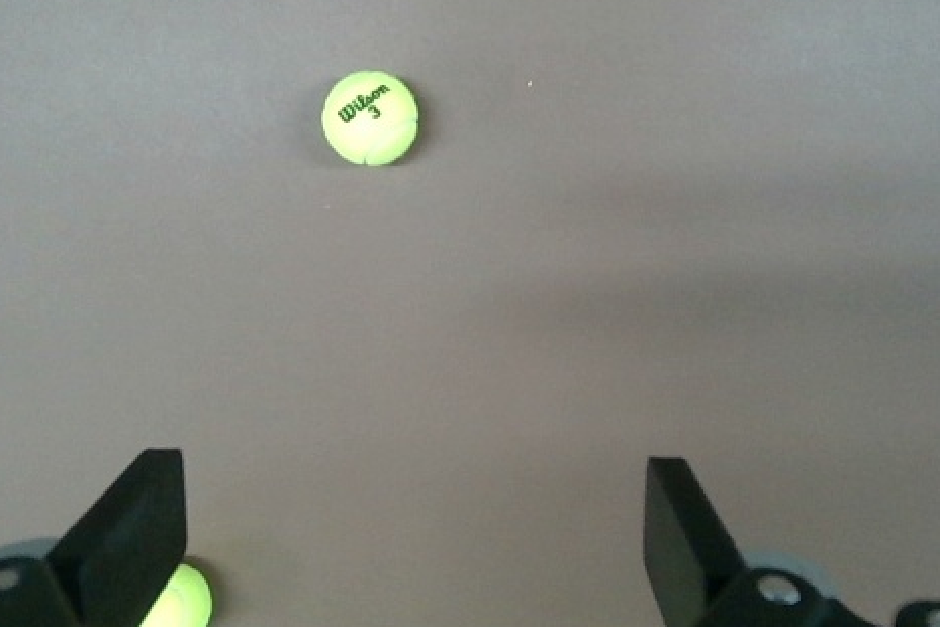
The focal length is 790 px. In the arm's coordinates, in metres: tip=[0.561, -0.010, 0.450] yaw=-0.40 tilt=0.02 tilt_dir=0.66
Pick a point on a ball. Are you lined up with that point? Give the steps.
Ball: pixel (370, 110)
Going straight down, the gripper lands at: (448, 242)
Error right in the image ≈ -0.051 m
Error up in the image ≈ 0.101 m
Image right, in the arm's axes = (cos(yaw), sin(yaw)) = (cos(-0.40), sin(-0.40)) = (0.921, -0.389)
Image up, in the arm's axes = (-sin(yaw), cos(yaw)) = (0.389, 0.921)
Move = error right × image right + error up × image up = -0.051 × (0.921, -0.389) + 0.101 × (0.389, 0.921) = (-0.008, 0.113) m
Target = tip + move = (0.561, -0.010) + (-0.008, 0.113) = (0.553, 0.103) m
Distance to move = √((-0.008)² + 0.113²) = 0.113 m
Lined up (within 0.02 m)? 0.113 ≥ 0.02, so no
